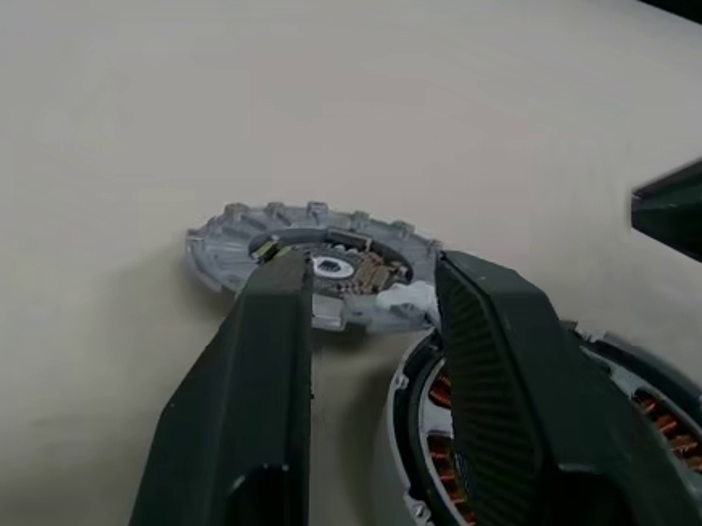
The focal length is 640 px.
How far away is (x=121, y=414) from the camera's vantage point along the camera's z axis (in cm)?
16.5

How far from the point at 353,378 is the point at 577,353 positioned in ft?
0.408

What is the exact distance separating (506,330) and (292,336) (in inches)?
0.96

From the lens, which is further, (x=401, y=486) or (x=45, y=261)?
(x=45, y=261)

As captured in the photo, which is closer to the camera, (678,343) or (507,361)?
(507,361)

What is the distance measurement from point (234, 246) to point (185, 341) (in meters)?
0.032

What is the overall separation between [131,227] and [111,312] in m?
0.044

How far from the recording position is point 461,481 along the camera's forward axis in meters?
0.137

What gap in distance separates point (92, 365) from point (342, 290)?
72 mm

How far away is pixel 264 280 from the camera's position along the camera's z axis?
0.088 m

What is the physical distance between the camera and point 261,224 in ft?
0.683

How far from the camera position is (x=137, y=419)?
0.541 ft

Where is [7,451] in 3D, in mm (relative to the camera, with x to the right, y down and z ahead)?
(-82, 45, 150)

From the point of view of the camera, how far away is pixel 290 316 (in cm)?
7.9

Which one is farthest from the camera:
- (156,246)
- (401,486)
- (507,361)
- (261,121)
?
(261,121)

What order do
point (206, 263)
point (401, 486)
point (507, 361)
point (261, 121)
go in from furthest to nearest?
point (261, 121), point (206, 263), point (401, 486), point (507, 361)

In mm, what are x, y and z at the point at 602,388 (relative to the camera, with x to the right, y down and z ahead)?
(26, 13, 67)

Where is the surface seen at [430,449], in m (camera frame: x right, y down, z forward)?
(0.017, 0.040, 0.142)

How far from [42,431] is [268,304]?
10.5 centimetres

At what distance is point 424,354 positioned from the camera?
0.165 meters

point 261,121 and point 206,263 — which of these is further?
point 261,121

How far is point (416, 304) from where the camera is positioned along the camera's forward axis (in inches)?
6.95

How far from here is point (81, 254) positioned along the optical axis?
0.210 meters
